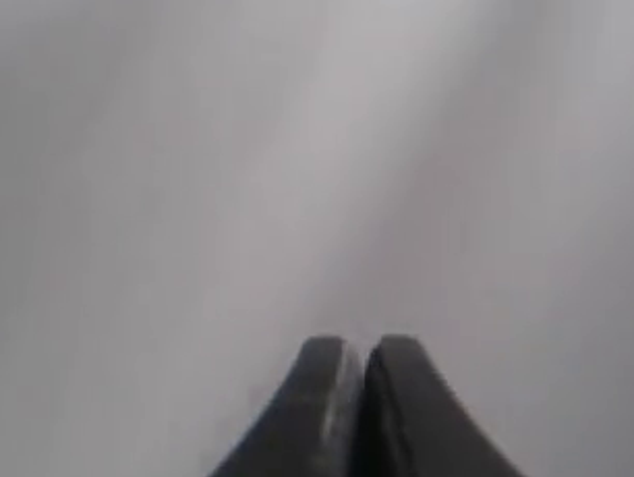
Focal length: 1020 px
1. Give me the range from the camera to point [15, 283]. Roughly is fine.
Close to 67 centimeters.
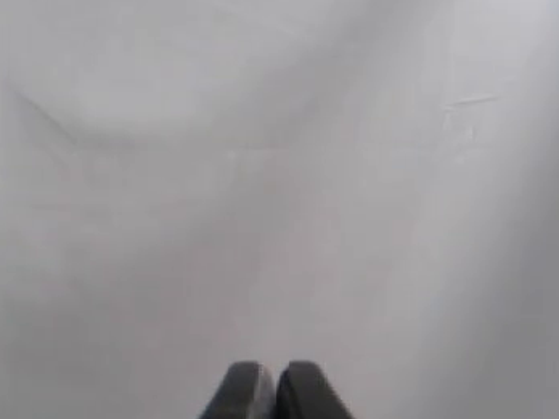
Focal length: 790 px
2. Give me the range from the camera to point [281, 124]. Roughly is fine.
Close to 59 centimeters.
